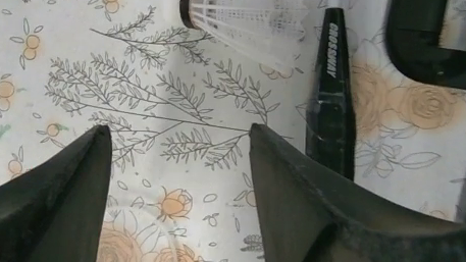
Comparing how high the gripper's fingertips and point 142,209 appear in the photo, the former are higher.
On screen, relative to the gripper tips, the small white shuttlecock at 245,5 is higher.
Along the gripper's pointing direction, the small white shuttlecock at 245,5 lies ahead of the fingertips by 11.4 cm.
